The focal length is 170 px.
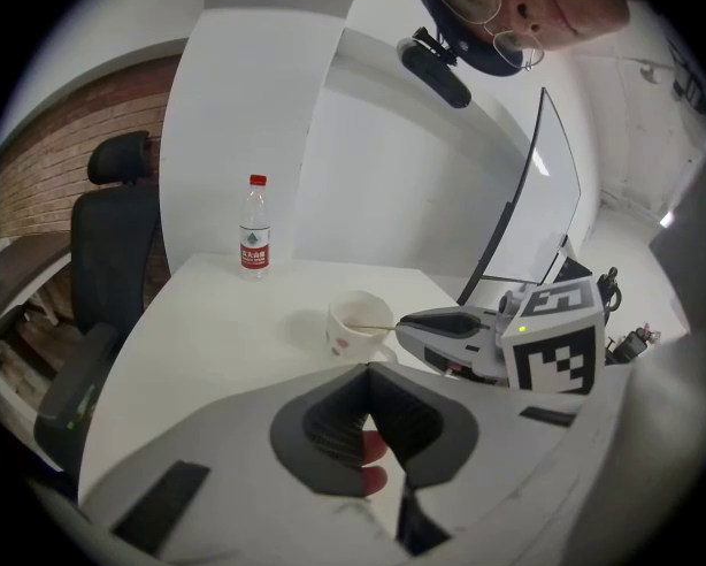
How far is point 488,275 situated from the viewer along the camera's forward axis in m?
0.612

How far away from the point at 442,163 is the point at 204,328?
94.7cm

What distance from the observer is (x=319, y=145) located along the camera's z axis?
0.475 meters

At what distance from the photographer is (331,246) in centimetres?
69.9

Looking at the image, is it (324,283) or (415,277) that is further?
(415,277)

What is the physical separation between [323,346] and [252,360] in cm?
11.0

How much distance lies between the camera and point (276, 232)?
425mm

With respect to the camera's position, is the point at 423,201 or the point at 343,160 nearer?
the point at 343,160

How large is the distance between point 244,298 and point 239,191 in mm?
264

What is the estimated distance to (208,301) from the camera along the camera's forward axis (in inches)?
10.51

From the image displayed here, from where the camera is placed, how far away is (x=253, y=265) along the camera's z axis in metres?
0.330

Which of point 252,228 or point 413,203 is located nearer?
point 252,228

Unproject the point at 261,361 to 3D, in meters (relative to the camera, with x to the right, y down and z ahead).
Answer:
(-0.129, 0.112, 0.216)

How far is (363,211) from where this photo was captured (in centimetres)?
65.1

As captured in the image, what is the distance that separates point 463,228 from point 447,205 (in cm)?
20.3

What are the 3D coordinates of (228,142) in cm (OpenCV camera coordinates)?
(-28.4, -32.0, 27.3)

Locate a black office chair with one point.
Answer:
(114,238)

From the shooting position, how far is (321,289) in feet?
1.299
